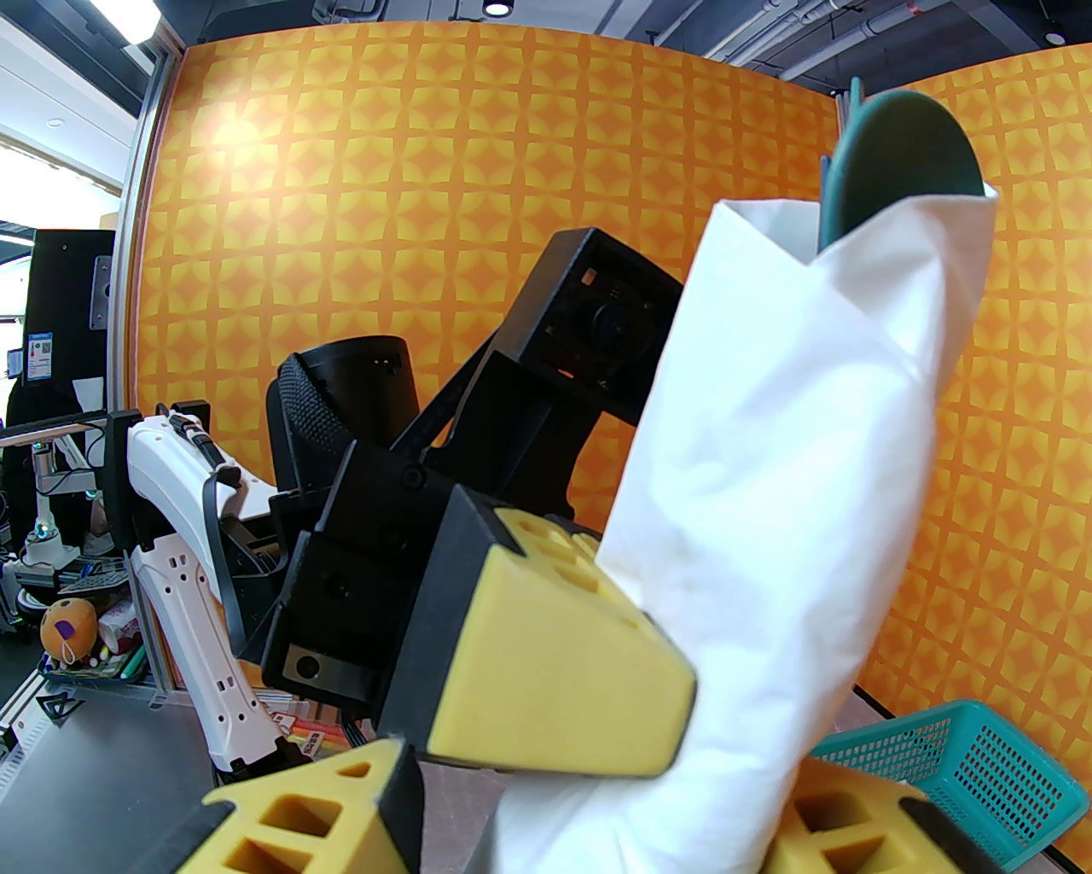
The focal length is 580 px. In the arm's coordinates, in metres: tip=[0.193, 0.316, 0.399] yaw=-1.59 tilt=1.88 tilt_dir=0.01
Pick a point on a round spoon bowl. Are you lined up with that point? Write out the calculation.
Round spoon bowl: at (905, 163)
Where the gripper would land if lowered straight down: (568, 755)
Error right in the image ≈ 0.039 m
Error up in the image ≈ -0.015 m, after correcting for the viewing angle (in raw pixels, the point is above the landing spot)
Image right, in the arm's axes = (cos(yaw), sin(yaw)) = (cos(-1.59), sin(-1.59)) = (-0.019, -1.000)
Image up, in the arm's axes = (-sin(yaw), cos(yaw)) = (1.000, -0.019)
Move = error right * image right + error up * image up = 0.039 * (-0.019, -1.000) + (-0.015) * (1.000, -0.019) = (-0.016, -0.039) m
Goal = tip + move = (0.193, 0.316) + (-0.016, -0.039) = (0.177, 0.277) m
Distance to move = sqrt((-0.016)^2 + (-0.039)^2) = 0.042 m
Lined up (within 0.02 m)? 0.042 >= 0.02, so no
